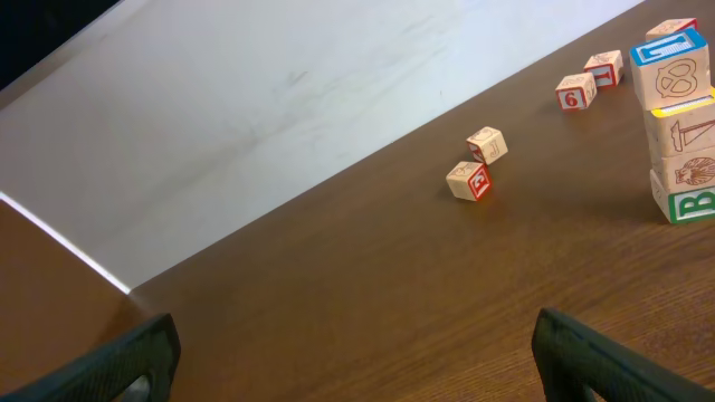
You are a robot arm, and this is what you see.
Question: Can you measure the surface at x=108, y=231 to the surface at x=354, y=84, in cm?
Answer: Approx. 51.2 cm.

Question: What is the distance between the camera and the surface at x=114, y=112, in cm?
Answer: Approx. 55.0 cm.

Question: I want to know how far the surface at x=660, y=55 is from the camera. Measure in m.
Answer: Approx. 0.205 m.

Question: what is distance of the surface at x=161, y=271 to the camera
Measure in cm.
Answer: Approx. 70.3 cm.

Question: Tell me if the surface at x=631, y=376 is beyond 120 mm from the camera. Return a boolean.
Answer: False

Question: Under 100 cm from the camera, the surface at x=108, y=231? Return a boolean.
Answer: True

